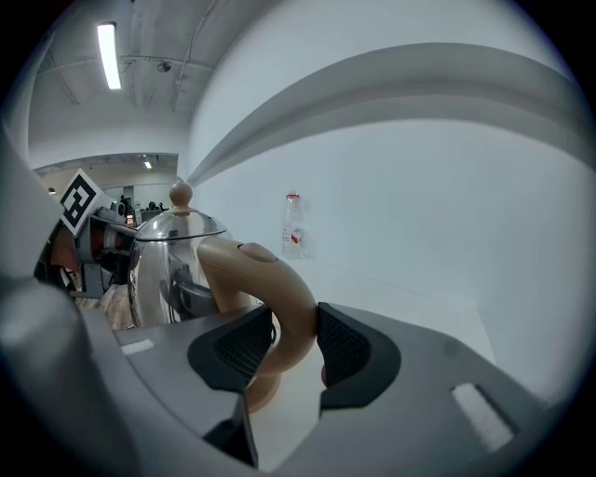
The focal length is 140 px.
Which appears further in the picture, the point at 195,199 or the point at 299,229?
the point at 195,199

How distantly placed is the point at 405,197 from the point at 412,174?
0.074m

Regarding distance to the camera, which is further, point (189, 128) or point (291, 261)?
point (189, 128)

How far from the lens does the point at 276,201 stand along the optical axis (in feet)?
2.447

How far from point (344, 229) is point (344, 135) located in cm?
35.8

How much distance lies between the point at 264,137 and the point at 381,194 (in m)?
0.742

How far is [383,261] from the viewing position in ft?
1.429

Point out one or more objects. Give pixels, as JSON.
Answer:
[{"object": "handle", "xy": [270, 290]}]

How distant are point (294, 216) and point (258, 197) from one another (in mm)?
344

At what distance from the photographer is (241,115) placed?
0.612 meters

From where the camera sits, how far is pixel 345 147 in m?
0.457

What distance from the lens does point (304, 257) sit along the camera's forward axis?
661 mm

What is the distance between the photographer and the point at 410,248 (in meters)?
0.371

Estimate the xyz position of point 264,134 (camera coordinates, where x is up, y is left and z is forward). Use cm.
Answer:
(61.1, 20.1, 73.3)

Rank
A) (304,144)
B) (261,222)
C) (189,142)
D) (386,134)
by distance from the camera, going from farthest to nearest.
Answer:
1. (189,142)
2. (261,222)
3. (304,144)
4. (386,134)

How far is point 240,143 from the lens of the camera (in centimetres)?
90.8

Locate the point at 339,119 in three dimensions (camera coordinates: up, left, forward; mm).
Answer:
(448, -159, 442)

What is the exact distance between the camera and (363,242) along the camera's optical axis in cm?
47.4
